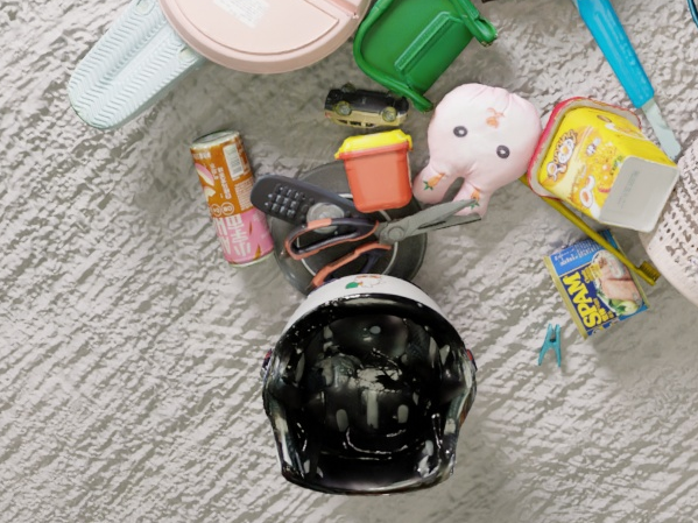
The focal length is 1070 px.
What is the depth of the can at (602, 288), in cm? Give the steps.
Edge pixels: (576, 241), (615, 323)
True span ≈ 10.0 cm
Span in pixels = √((615 - 576)² + (323 - 241)²) = 91 px
Distance from the camera = focal length · true span / span in pixels = 1070 · 10.0 / 91 = 117.6 cm
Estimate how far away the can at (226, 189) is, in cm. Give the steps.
Edge pixels: (212, 133), (253, 263)
True span ≈ 15.1 cm
Span in pixels = √((253 - 212)² + (263 - 133)²) = 136 px
Distance from the camera = focal length · true span / span in pixels = 1070 · 15.1 / 136 = 118.8 cm
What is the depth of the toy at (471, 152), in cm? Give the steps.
Edge pixels: (496, 87), (462, 215)
True span ≈ 14.3 cm
Span in pixels = √((496 - 462)² + (215 - 87)²) = 132 px
Distance from the camera = focal length · true span / span in pixels = 1070 · 14.3 / 132 = 115.9 cm
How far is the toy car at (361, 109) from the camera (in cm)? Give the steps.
Edge pixels: (324, 100), (407, 115)
True span ≈ 9.0 cm
Span in pixels = √((407 - 324)² + (115 - 100)²) = 84 px
Distance from the camera = focal length · true span / span in pixels = 1070 · 9.0 / 84 = 114.6 cm
